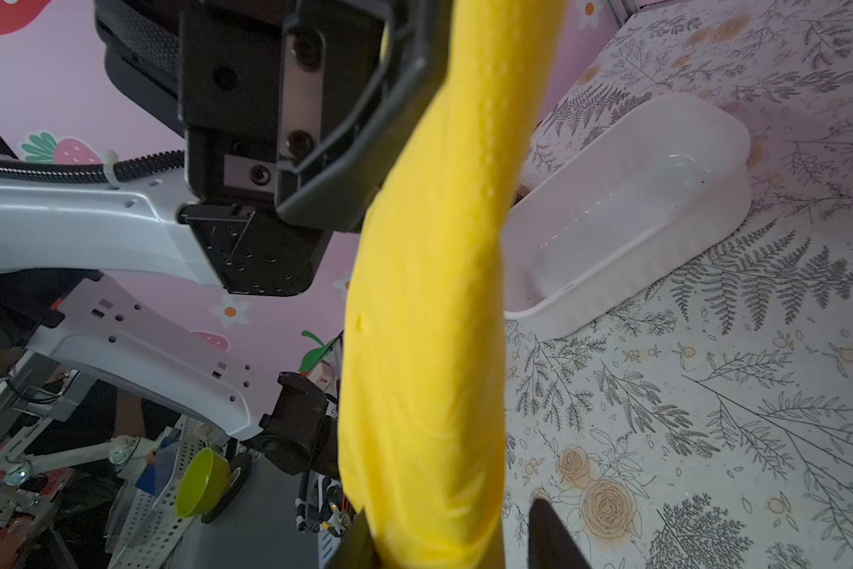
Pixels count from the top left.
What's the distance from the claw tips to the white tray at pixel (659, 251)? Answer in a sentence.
Distance is 29.5 cm.
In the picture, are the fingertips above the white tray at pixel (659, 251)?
No.
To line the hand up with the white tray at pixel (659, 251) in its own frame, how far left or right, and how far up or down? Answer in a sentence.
It's 17.0 cm to the right and 2.2 cm down in the gripper's frame.
